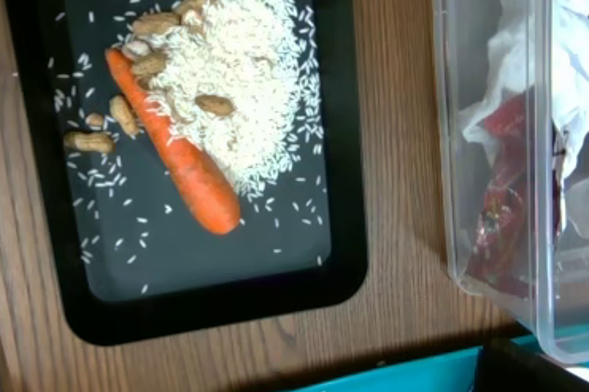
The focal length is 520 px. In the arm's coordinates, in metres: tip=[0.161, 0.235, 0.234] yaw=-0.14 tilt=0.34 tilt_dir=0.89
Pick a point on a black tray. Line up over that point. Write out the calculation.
Black tray: at (284, 267)
Where the gripper would land: (162, 168)
Offset right in the image ≈ 0.082 m
Offset up in the image ≈ -0.069 m
Image right, in the arm's axes = (cos(yaw), sin(yaw)) = (cos(-0.14), sin(-0.14)) = (0.990, -0.140)
Image up, in the arm's axes = (-sin(yaw), cos(yaw)) = (0.140, 0.990)
Move = offset right × image right + offset up × image up = 0.082 × (0.990, -0.140) + (-0.069) × (0.140, 0.990) = (0.072, -0.080) m
Goal = tip + move = (0.161, 0.235) + (0.072, -0.080) = (0.233, 0.155) m
Length of the move = √(0.072² + (-0.080)²) = 0.108 m
Already lined up (within 0.02 m)? 0.108 ≥ 0.02, so no
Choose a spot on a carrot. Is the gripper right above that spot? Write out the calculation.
Carrot: at (207, 192)
Where the gripper would land: (162, 168)
Offset right in the image ≈ 0.026 m
Offset up in the image ≈ -0.012 m
Image right, in the arm's axes = (cos(yaw), sin(yaw)) = (cos(-0.14), sin(-0.14)) = (0.990, -0.140)
Image up, in the arm's axes = (-sin(yaw), cos(yaw)) = (0.140, 0.990)
Move = offset right × image right + offset up × image up = 0.026 × (0.990, -0.140) + (-0.012) × (0.140, 0.990) = (0.024, -0.016) m
Goal = tip + move = (0.161, 0.235) + (0.024, -0.016) = (0.185, 0.219) m
Length of the move = √(0.024² + (-0.016)²) = 0.029 m
Lined up (within 0.02 m)? 0.029 ≥ 0.02, so no
